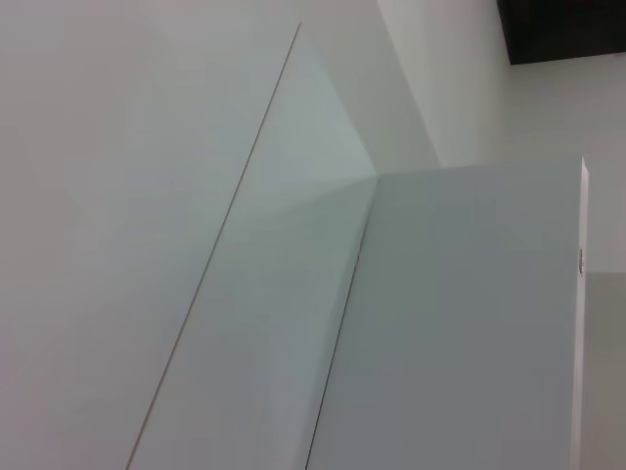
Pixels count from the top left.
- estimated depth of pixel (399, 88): 55.4 in
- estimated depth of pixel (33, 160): 21.2 in
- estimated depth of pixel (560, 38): 100.6 in
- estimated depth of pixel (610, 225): 82.6 in
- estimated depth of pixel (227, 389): 30.5 in
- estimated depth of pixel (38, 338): 21.1 in
